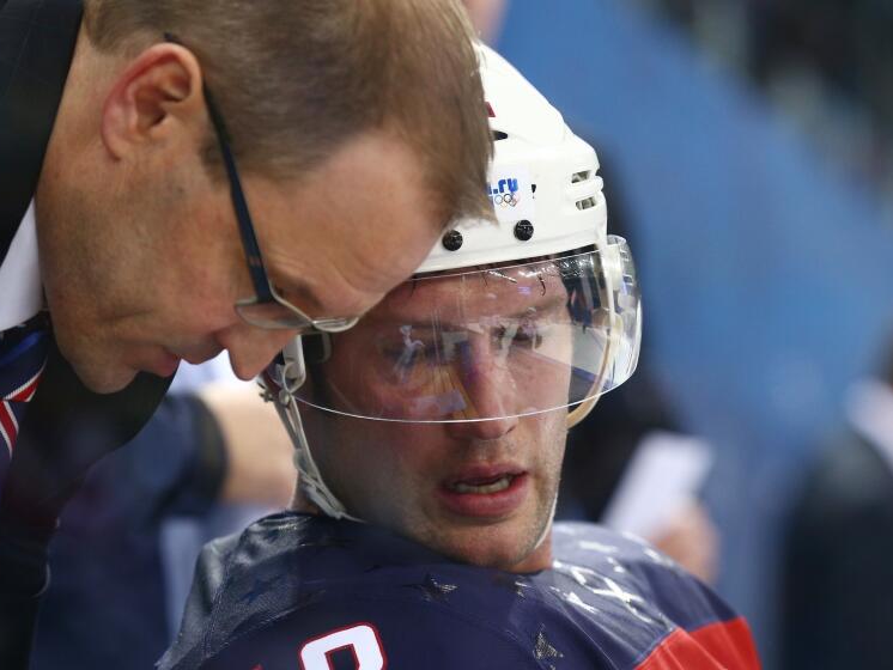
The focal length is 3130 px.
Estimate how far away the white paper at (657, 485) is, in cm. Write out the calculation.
Edge pixels: (687, 435), (639, 537)
Actual size ≈ 27.1 cm
Size in the image = √((687 - 639)² + (537 - 435)²) = 113 px
Depth = focal length × actual size / size in the image = 3130 × 27.1 / 113 = 750.6 cm
